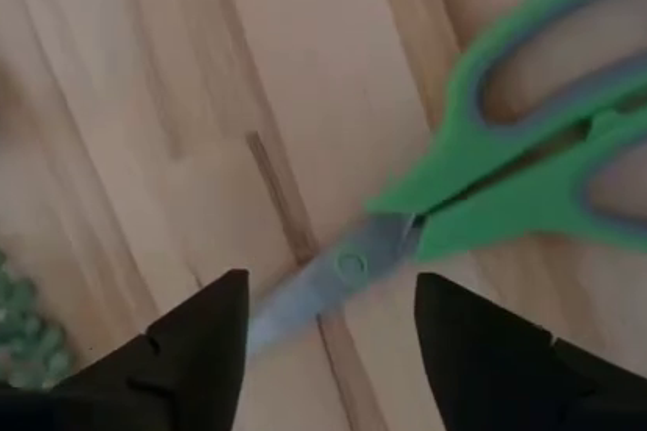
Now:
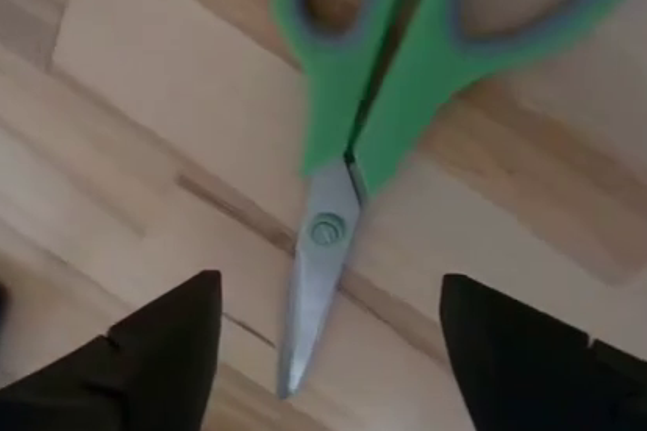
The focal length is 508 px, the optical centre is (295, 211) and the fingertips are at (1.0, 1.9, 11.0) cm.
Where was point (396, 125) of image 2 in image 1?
[477, 223]
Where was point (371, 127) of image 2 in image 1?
[457, 209]
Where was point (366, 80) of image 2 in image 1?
[484, 173]
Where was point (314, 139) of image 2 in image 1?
[401, 188]
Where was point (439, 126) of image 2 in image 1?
[503, 246]
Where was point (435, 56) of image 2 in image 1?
[551, 195]
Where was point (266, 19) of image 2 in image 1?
[441, 74]
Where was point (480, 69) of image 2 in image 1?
[573, 226]
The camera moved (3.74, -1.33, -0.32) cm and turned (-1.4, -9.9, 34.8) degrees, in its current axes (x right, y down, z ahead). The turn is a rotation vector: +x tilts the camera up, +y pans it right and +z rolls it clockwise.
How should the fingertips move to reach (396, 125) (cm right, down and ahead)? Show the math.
In image 1: (477, 223)
Lens distortion: small
Without the rotation = (477, 223) rotated by (1.4, 9.9, -34.8) degrees = (546, 70)
Parallax in x = 546 - 396 = 150 px
Pixels from centre = 546 - 295 = 251 px
Depth = (focal length * move right - pixels from centre * move ahead) / parallax = (508 * 3.74 - 251 * (-0.32)) / 150 = (1899.92 - (-80.32)) / 150 = 1980.24 / 150 = 13.2 cm
Right of the camera = (x - centre x) * depth / focal length = (396 - 295) * 13.2 / 508 = 2.6 cm
Down from the camera = (y - centre y) * depth / focal length = (125 - 211) * 13.2 / 508 = -2.2 cm
Offset = (right, down, depth) - fingertips = (2.6, -2.2, 13.2) - (1.0, 1.9, 11.0) = (1.6, -4.1, 2.2) cm
Between the fingers? no
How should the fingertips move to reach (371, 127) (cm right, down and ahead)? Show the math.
In image 1: (457, 209)
Lens distortion: small
Without the rotation = (457, 209) rotated by (1.4, 9.9, -34.8) degrees = (518, 71)
Parallax in x = 518 - 371 = 147 px
Pixels from centre = 518 - 295 = 223 px
Depth = (focal length * move right - pixels from centre * move ahead) / parallax = (508 * 3.74 - 223 * (-0.32)) / 147 = (1899.92 - (-71.36)) / 147 = 1971.28 / 147 = 13.4 cm
Right of the camera = (x - centre x) * depth / focal length = (371 - 295) * 13.4 / 508 = 2.0 cm
Down from the camera = (y - centre y) * depth / focal length = (127 - 211) * 13.4 / 508 = -2.2 cm
Offset = (right, down, depth) - fingertips = (2.0, -2.2, 13.4) - (1.0, 1.9, 11.0) = (1.0, -4.1, 2.4) cm
Between the fingers? no
